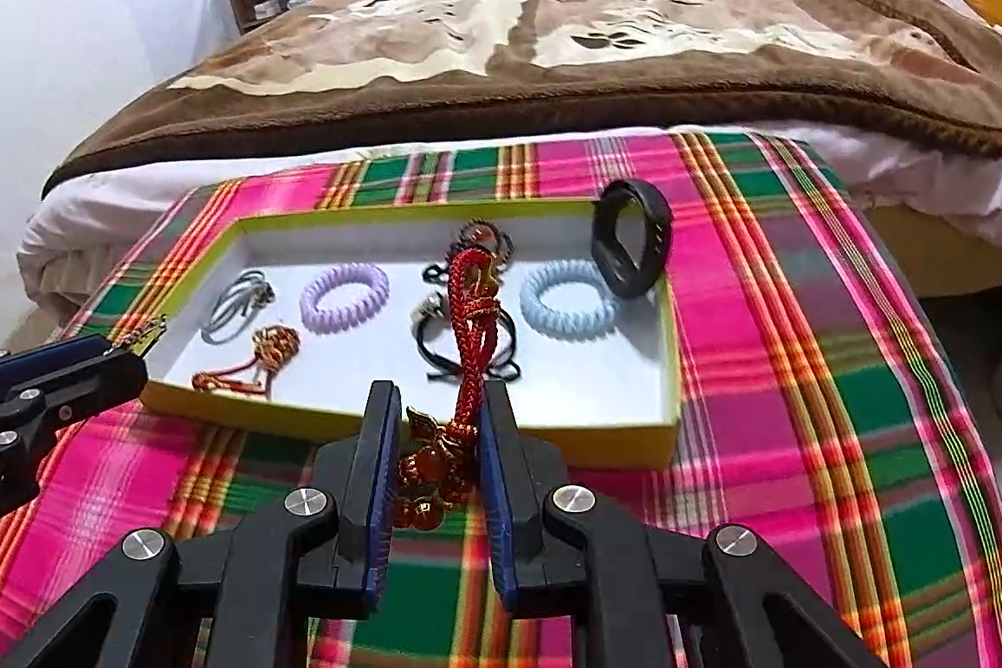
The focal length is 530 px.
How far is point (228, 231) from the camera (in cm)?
35.3
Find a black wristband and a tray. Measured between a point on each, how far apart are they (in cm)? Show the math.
Black wristband: pixel (631, 280), depth: about 24.3 cm
Tray: pixel (607, 397), depth: about 22.2 cm
Difference in the image plane: about 5.4 cm
Depth difference = 24.3 - 22.2 = 2.1 cm
Total distance = sqrt(difference in the image plane^2 + depth difference^2) = sqrt(5.4^2 + 2.1^2) = 5.8 cm
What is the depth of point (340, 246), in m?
0.35
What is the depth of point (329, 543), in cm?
7.0
